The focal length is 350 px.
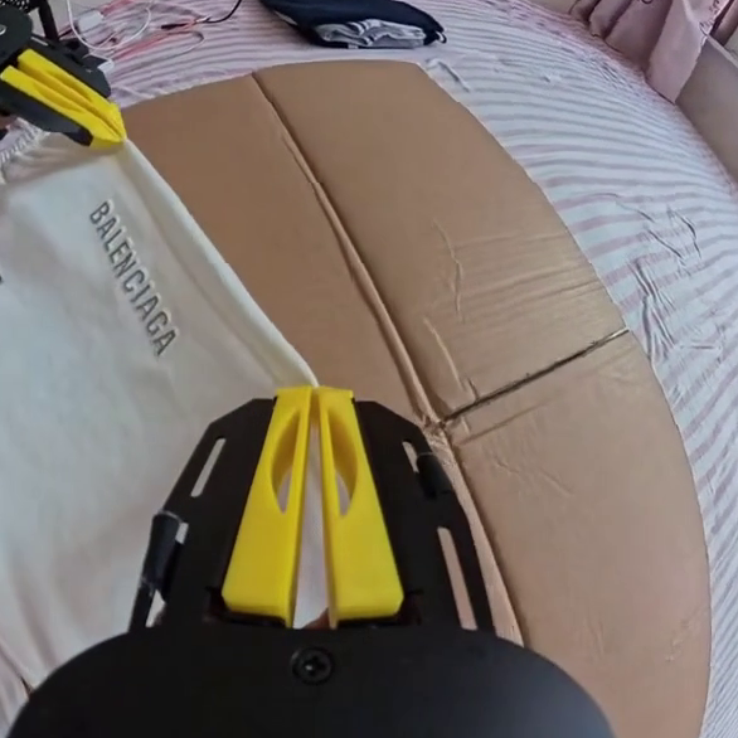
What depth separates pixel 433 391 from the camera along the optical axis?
0.892 ft

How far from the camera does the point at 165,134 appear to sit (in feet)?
1.045

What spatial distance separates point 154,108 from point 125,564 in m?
0.516

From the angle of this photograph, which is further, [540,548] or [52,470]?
[540,548]

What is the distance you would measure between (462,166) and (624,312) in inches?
10.40

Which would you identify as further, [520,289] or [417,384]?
[520,289]

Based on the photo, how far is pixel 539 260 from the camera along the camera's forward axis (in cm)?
34.6

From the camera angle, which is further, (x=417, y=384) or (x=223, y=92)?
(x=223, y=92)

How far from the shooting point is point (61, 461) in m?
0.183

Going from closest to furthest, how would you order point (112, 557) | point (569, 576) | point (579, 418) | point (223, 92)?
1. point (112, 557)
2. point (569, 576)
3. point (579, 418)
4. point (223, 92)

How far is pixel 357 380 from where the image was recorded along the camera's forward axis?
0.860ft

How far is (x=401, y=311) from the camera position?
29.0 cm

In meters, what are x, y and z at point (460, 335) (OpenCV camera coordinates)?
(0.077, -0.028, 0.293)

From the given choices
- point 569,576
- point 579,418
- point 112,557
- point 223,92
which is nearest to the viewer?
point 112,557

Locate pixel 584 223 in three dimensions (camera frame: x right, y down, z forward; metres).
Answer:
(0.304, -0.201, 0.426)

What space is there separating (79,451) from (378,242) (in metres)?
0.298

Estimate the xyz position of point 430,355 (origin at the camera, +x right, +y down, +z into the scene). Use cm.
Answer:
(4.9, -1.1, 28.1)

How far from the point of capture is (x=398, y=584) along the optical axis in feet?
0.198

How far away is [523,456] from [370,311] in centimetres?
17.0

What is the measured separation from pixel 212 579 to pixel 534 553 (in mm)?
272

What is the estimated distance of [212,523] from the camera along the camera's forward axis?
6.6 centimetres

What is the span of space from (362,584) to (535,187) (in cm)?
47.9

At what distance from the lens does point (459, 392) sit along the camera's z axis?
27.6 centimetres
